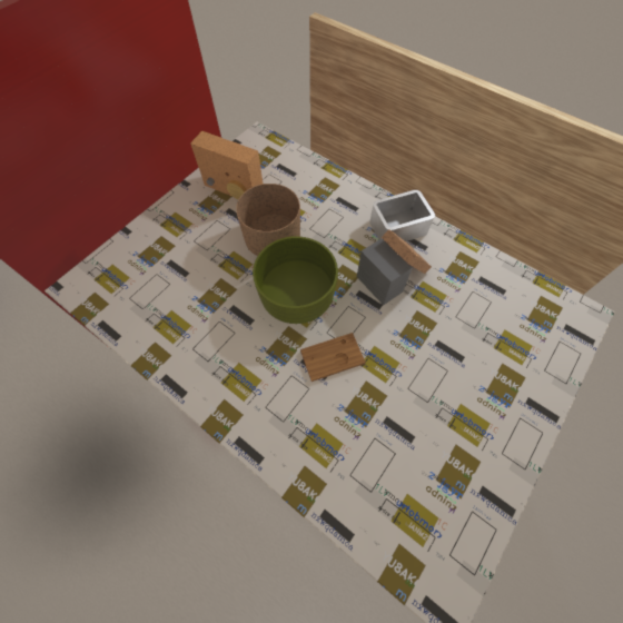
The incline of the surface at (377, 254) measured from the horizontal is 0 deg.
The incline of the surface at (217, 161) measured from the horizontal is 90 deg.
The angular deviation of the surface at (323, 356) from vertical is 90 deg.
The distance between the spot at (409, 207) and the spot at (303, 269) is 24.9cm.
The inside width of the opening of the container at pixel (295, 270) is 13.0cm.
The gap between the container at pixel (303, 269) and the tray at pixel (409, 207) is 11.7cm.
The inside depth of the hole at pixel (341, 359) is 0.5cm.
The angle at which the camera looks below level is 63 deg.
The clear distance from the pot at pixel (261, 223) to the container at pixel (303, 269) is 0.6cm.
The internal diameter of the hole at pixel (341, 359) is 2.2cm.
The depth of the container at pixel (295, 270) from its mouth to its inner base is 6.1cm.
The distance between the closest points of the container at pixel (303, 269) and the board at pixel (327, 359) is 4.4cm.
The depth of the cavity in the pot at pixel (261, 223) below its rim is 7.7cm.
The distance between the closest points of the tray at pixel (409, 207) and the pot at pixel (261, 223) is 13.5cm.
